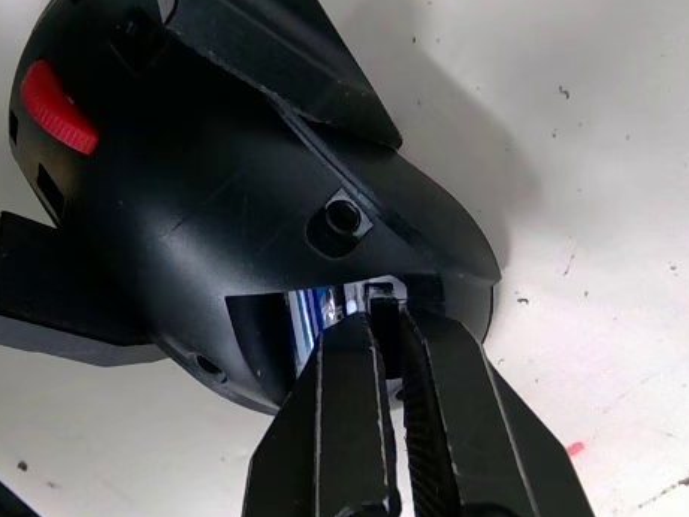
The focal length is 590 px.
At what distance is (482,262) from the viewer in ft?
0.356

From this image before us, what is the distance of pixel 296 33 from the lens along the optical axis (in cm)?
8.2

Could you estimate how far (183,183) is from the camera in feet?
0.320

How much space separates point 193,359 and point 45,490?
102 mm

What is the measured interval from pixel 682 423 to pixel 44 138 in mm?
143

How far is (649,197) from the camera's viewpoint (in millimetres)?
114

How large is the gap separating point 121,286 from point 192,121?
3.5 cm

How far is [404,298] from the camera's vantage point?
103 mm

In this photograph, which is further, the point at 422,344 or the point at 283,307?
the point at 283,307

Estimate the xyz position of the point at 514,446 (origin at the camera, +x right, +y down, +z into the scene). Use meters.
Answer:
(0.019, 0.021, 0.065)

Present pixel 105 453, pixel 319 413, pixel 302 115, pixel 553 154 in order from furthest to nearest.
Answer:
1. pixel 105 453
2. pixel 553 154
3. pixel 302 115
4. pixel 319 413

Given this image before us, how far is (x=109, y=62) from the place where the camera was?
0.339 feet

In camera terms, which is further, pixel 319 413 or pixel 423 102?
pixel 423 102

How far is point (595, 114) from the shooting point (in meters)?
0.111

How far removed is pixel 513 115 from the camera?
113 mm

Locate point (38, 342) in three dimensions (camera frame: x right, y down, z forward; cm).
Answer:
(-5.6, 1.5, 10.4)

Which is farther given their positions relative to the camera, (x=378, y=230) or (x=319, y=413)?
(x=378, y=230)

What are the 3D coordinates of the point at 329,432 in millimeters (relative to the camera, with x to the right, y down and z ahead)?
(-2, 20, 65)

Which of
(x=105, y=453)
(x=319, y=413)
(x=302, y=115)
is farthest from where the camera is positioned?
(x=105, y=453)

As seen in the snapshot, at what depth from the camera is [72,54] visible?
0.349 feet

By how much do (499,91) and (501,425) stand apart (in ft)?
0.225

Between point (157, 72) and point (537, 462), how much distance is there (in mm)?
83
